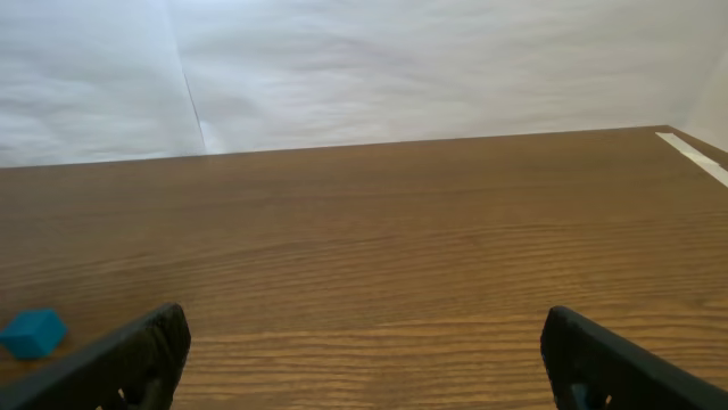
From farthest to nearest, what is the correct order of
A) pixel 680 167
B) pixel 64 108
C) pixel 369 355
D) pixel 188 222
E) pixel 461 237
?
1. pixel 64 108
2. pixel 680 167
3. pixel 188 222
4. pixel 461 237
5. pixel 369 355

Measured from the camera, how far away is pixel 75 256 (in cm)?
41.1

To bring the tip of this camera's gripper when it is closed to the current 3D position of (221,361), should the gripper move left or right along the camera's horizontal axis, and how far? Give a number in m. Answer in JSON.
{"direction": "left", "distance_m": 0.111}

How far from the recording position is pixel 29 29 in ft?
1.70

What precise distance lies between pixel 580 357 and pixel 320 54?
549mm

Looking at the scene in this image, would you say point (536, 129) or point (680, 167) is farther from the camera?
point (536, 129)

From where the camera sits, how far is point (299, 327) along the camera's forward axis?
315mm

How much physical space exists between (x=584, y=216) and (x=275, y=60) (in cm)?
46.6

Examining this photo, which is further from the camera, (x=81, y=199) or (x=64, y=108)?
(x=64, y=108)

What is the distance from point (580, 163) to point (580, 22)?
0.682 ft

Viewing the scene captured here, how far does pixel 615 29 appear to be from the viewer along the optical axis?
21.70 inches

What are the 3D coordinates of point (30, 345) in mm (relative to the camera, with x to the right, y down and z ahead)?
(-264, 108, 294)

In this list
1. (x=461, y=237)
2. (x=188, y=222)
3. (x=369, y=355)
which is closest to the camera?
(x=369, y=355)

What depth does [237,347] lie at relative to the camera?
0.30 m

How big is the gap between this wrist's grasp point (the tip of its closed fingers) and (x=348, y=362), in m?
0.20

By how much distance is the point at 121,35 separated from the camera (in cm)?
52.7

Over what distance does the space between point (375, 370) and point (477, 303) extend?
11.0 cm

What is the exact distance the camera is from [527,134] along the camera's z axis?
0.64 metres

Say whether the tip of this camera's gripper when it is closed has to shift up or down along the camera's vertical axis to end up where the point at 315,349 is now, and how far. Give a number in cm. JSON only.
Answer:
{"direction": "down", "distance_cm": 8.1}

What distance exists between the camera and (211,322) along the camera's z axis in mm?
323

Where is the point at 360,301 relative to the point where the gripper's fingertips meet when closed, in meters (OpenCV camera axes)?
(-0.002, 0.053, 0.237)

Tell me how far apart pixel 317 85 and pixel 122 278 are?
37.3cm

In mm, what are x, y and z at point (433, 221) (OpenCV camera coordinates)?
(83, 15, 436)

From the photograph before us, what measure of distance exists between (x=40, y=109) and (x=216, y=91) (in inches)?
10.99

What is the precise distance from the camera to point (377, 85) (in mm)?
581

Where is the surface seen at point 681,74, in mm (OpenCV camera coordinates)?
(516, -217, 597)

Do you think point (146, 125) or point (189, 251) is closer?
point (189, 251)
